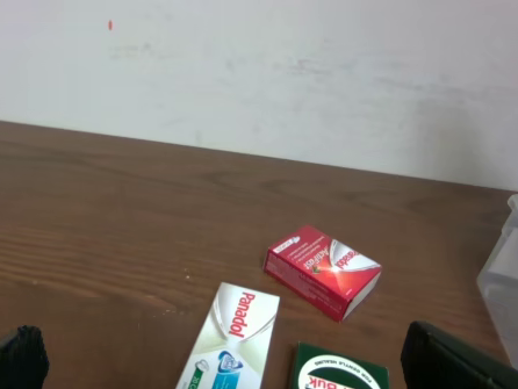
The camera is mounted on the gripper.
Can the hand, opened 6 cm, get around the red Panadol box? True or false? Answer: false
